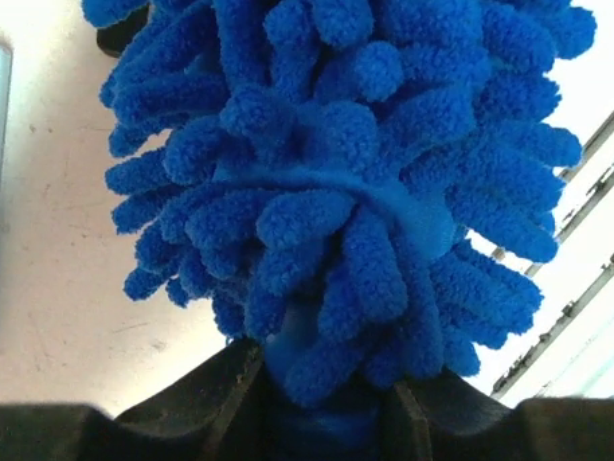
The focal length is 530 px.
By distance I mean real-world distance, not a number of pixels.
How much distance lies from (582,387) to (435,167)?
0.215 meters

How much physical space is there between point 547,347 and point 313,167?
0.212m

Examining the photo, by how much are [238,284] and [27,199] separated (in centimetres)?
21.3

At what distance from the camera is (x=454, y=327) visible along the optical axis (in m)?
0.113

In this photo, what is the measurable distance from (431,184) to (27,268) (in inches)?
9.92

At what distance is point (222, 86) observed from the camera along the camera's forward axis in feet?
0.353

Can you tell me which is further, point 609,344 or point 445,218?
point 609,344

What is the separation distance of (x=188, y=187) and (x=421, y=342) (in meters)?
0.061

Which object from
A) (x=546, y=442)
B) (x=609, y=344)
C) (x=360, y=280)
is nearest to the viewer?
(x=546, y=442)

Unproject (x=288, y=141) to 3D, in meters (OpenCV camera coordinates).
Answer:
(-0.003, -0.017, 0.100)

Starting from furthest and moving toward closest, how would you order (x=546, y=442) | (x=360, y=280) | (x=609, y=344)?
(x=609, y=344)
(x=360, y=280)
(x=546, y=442)

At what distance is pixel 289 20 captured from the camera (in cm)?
9.3

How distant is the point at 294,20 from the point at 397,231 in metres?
0.043

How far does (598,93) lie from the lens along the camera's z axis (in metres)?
0.244

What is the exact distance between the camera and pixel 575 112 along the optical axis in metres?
0.245

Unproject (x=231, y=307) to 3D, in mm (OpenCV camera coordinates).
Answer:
(-18, 18, 125)

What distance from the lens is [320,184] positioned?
0.101 meters

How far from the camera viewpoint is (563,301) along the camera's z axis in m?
0.256

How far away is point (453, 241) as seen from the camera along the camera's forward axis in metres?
0.113

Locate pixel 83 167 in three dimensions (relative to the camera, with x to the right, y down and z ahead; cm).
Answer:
(-11.3, -3.2, 27.4)

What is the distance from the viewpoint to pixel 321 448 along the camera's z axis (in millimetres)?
100

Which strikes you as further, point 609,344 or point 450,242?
point 609,344

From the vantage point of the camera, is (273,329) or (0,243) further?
(0,243)
